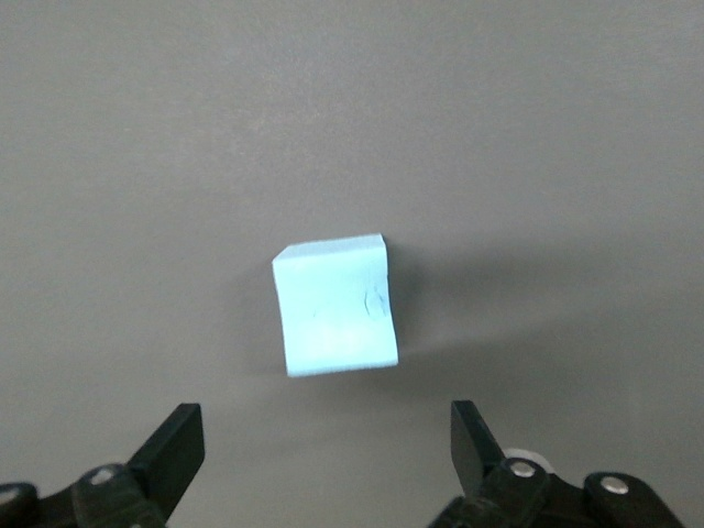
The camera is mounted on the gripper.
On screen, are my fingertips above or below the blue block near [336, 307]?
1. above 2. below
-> 2
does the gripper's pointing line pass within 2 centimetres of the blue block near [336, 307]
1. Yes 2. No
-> 2
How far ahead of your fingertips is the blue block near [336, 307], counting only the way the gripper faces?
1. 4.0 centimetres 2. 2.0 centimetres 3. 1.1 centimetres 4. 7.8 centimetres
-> 1
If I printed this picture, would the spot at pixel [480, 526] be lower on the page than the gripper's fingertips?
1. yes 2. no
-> 1
